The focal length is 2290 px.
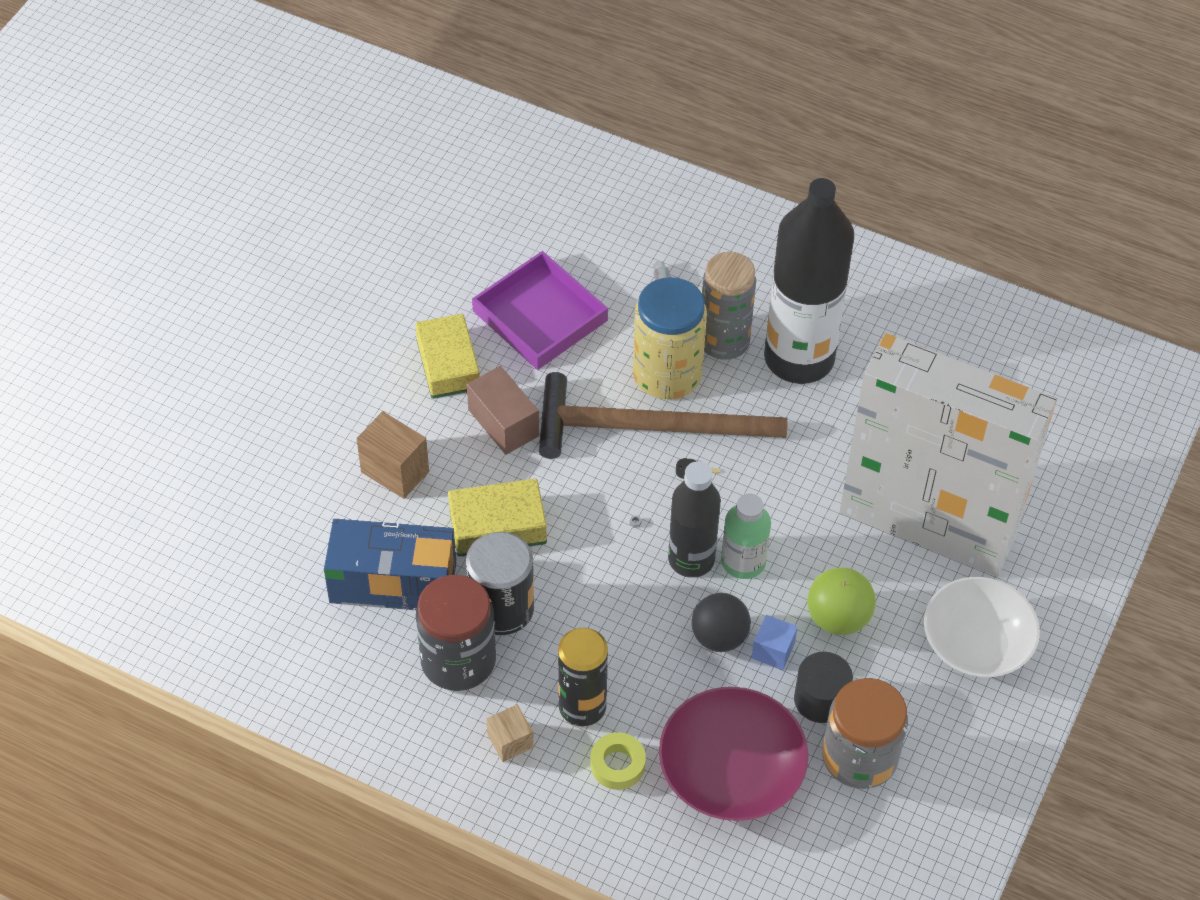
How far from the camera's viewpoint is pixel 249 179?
117.36 inches

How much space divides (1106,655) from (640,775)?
1258 millimetres

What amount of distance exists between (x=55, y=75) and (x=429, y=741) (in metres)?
1.139

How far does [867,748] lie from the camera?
2415mm

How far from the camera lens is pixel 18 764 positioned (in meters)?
2.779

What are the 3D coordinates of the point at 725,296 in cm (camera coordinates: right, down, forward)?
(14.9, -18.2, 271.9)

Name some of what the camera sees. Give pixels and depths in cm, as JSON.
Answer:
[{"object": "sponge", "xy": [446, 355], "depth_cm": 277.4}, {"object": "cylinder", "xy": [820, 684], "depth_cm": 250.3}]

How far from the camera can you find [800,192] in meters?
4.036

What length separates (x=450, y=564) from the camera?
2582 mm

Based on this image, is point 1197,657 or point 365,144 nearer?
point 365,144

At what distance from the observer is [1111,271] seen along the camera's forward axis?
3.942 meters

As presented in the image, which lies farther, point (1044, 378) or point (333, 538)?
point (1044, 378)

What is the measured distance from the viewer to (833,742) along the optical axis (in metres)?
2.443

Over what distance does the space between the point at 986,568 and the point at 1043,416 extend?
0.270 metres

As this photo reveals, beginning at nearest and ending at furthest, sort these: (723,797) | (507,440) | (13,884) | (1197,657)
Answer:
(723,797)
(507,440)
(13,884)
(1197,657)

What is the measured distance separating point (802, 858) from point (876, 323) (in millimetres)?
735

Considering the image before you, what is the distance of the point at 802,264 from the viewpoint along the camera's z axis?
2.619 m

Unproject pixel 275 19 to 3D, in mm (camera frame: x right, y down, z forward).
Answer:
(-446, -592, 3147)
